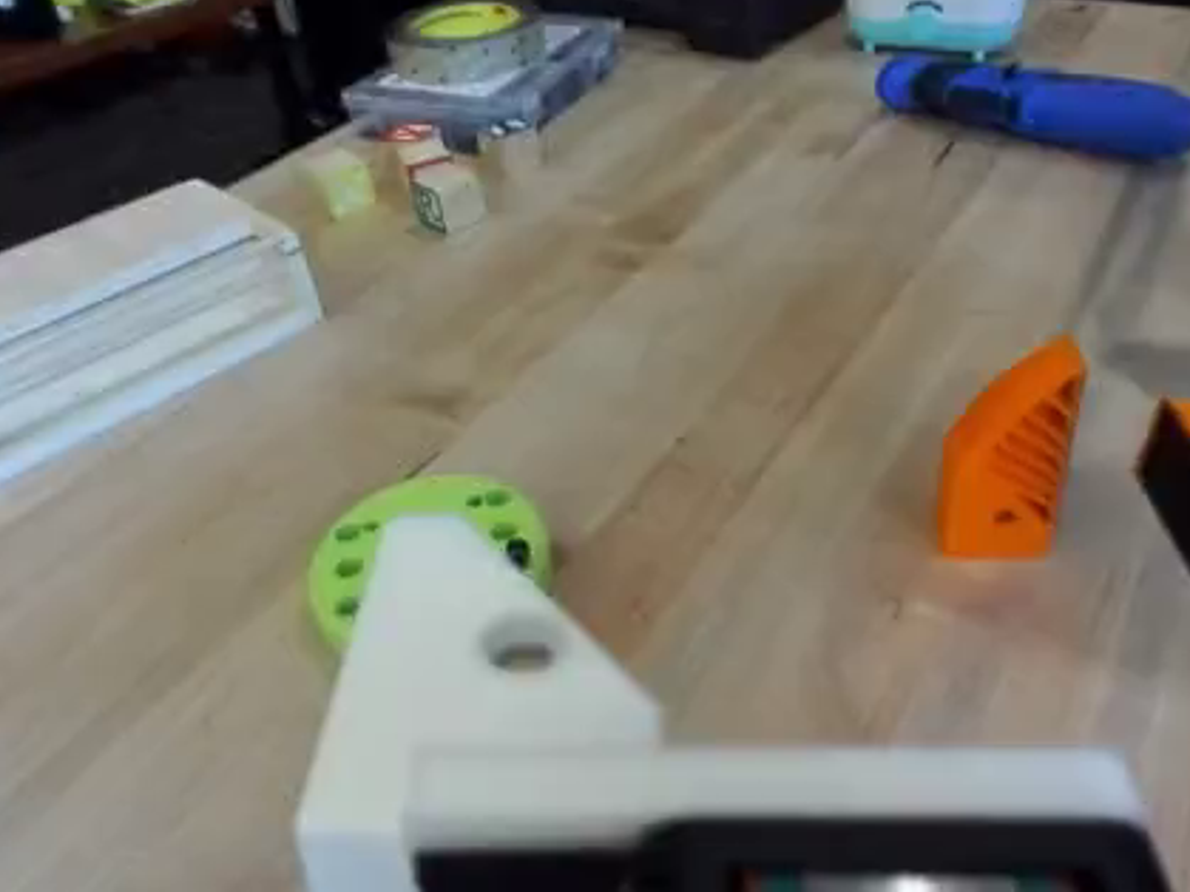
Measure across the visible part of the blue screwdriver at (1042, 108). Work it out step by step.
Physical size ≈ 4.5 cm
Opposite edges: (1038, 142), (1048, 69)
Size in pixels = sqrt((1048 - 1038)^2 + (142 - 69)^2) = 74 px
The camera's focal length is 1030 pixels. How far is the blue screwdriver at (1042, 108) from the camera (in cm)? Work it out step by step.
Distance from the camera = focal length * physical size / size in pixels = 1030 * 4.5 / 74 = 62.6 cm
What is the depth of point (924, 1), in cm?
76.3
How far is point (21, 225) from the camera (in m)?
2.668
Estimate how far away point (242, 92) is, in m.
3.340
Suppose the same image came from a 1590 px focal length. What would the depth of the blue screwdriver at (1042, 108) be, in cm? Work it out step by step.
Distance from the camera = focal length * physical size / size in pixels = 1590 * 4.5 / 74 = 96.7 cm
